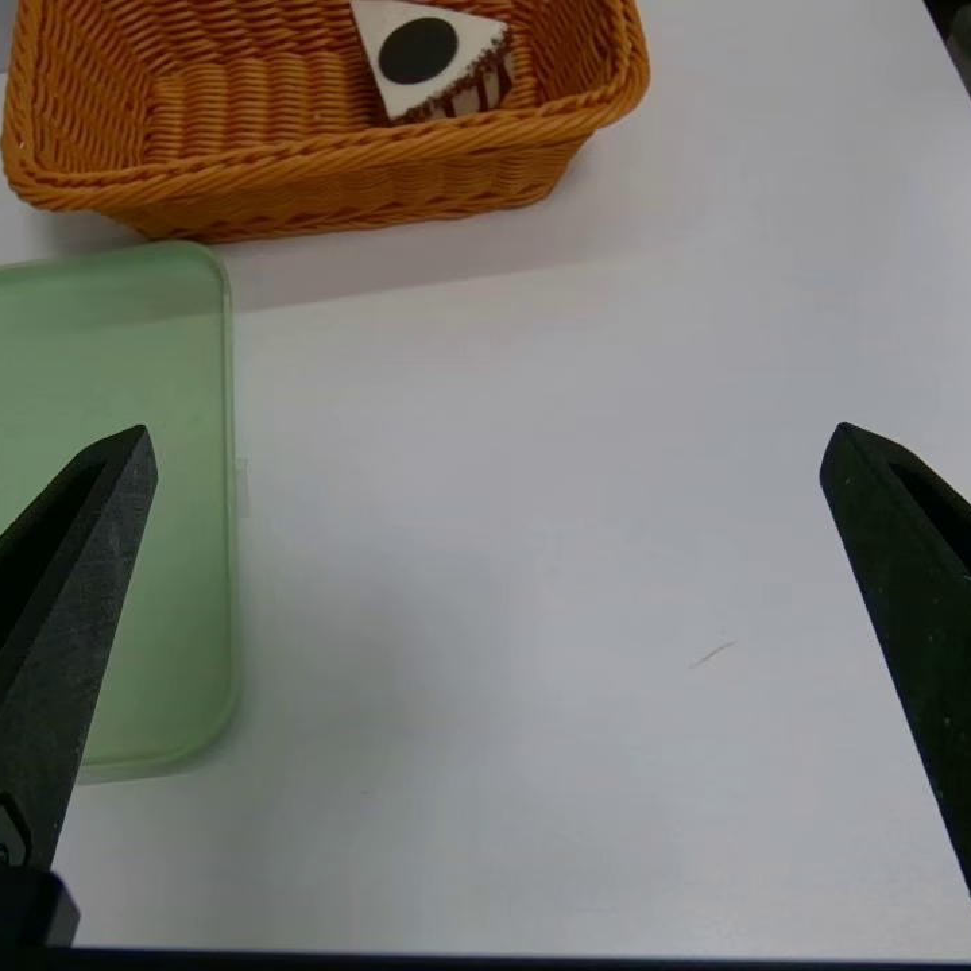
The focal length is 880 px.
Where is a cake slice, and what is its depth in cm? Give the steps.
Position in the image: (441, 58)
Opposite edges: (368, 62), (511, 47)
Size in pixels = sqrt((511 - 368)^2 + (62 - 47)^2) = 144 px
Physical size ≈ 7.1 cm
Depth = focal length * physical size / size in pixels = 880 * 7.1 / 144 = 43.4 cm
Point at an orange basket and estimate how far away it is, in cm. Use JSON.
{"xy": [196, 126], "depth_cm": 50.2}
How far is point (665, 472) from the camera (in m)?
0.398
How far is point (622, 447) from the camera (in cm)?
40.6
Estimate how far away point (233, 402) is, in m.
0.433
